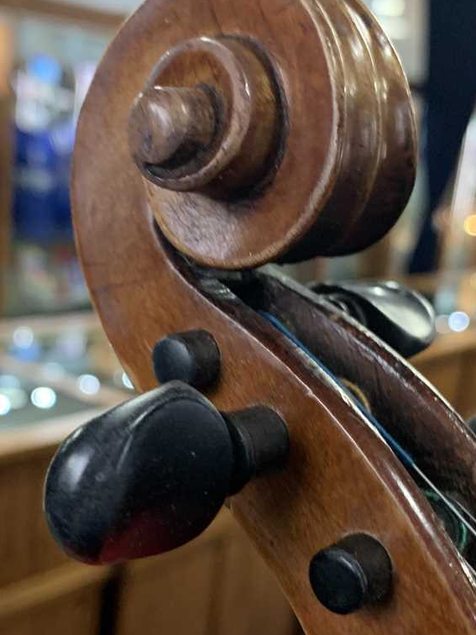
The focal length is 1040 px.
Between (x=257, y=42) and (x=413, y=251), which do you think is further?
(x=413, y=251)

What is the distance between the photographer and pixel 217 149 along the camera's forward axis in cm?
54

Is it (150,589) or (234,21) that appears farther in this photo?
(150,589)

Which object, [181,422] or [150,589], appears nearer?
[181,422]

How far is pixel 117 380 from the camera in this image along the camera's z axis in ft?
9.72

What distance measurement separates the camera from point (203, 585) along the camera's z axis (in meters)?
2.67

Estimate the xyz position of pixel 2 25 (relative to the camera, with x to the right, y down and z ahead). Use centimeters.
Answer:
(-90, -112, 411)

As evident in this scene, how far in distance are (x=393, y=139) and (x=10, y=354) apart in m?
2.75

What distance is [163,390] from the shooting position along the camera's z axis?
0.48 metres

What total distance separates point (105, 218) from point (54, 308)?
13.4 ft

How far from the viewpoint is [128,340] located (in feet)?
2.27

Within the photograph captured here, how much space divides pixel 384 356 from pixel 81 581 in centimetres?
188

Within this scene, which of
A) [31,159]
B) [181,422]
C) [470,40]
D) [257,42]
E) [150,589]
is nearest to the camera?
[181,422]

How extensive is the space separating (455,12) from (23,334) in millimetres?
3443

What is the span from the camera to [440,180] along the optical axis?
5991 millimetres

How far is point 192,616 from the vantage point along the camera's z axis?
267cm

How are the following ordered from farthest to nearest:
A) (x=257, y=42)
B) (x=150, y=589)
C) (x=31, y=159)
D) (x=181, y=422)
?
(x=31, y=159) → (x=150, y=589) → (x=257, y=42) → (x=181, y=422)

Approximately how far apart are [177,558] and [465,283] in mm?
4251

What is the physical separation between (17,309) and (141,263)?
13.0 feet

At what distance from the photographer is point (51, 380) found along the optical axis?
113 inches

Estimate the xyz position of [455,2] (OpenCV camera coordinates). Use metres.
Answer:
(1.19, -1.71, 5.81)

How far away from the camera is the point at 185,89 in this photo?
0.55 metres

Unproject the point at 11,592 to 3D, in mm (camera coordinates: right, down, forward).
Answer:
(-497, 602, 2237)
